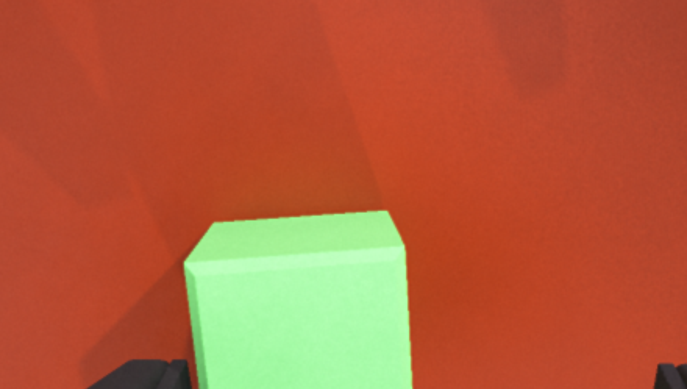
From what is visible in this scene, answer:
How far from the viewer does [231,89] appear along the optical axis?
112 mm

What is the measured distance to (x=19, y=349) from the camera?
11.8 cm

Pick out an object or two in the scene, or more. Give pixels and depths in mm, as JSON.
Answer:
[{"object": "cube", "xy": [302, 335], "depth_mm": 90}]

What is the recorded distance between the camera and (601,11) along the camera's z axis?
0.366ft

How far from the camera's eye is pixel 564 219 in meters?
0.117

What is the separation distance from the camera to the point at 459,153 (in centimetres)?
11.5

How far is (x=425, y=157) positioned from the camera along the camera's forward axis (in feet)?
0.376

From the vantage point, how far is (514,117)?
11.4cm

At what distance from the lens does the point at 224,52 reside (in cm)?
11.1
